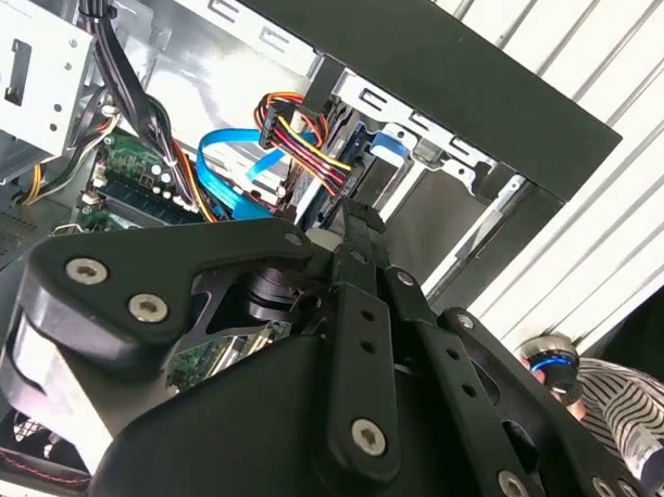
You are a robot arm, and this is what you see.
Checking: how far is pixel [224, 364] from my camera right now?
37.5 centimeters, roughly.
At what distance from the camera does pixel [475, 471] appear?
Pixel [475, 471] sits about 7.0 centimeters away.
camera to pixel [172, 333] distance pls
7.1 centimeters or so.
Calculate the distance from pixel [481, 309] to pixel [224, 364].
Roughly 26.9 centimeters.
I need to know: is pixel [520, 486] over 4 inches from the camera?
no
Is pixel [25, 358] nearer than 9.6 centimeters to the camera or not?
yes
